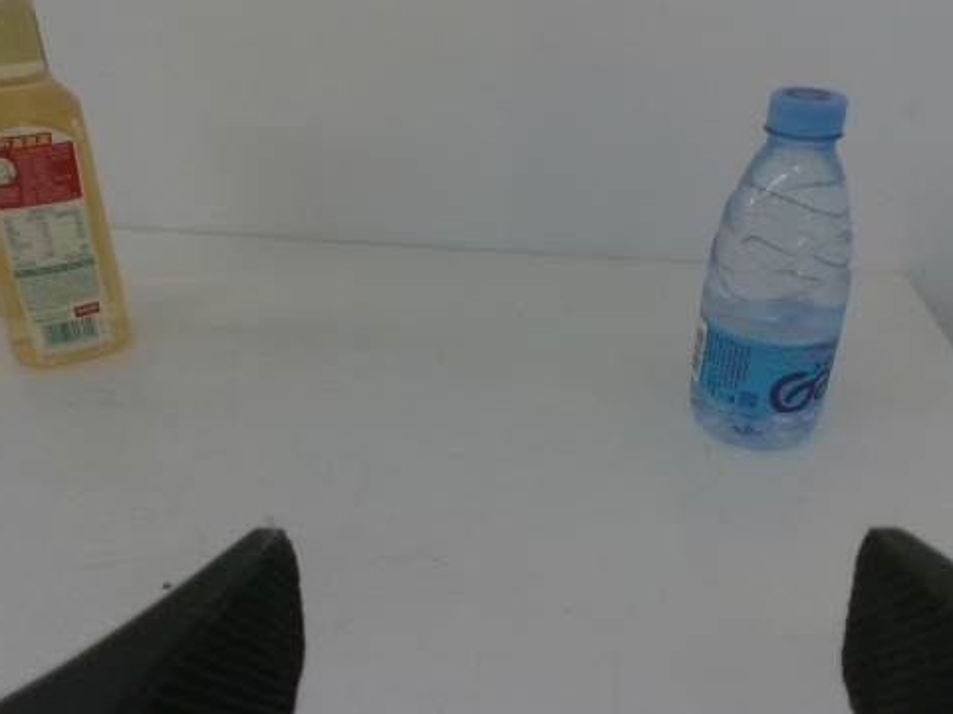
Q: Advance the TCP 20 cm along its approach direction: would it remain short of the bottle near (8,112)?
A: yep
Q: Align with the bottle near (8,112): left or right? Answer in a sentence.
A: That's left.
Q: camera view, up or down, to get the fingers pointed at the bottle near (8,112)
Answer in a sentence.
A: Move up in the image.
